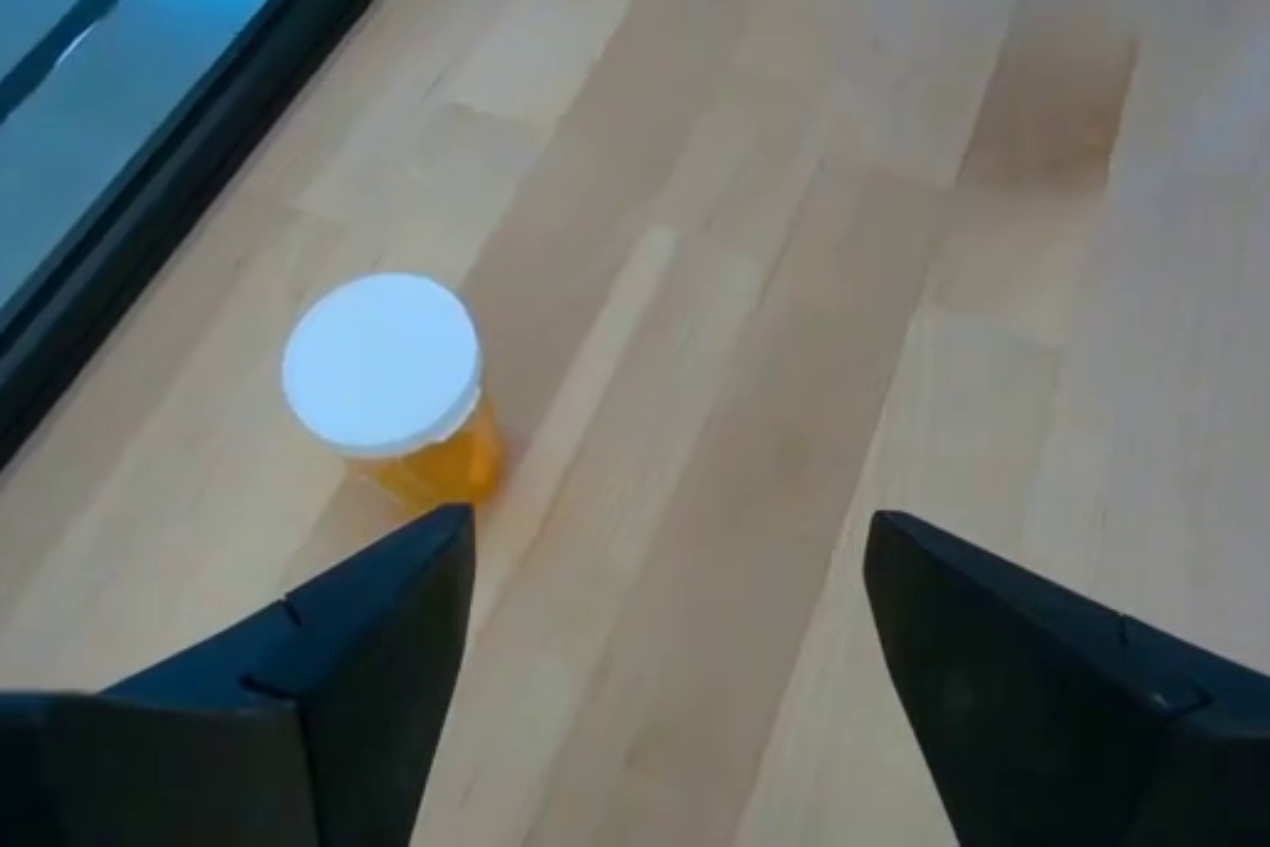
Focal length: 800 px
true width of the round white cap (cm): 4.6
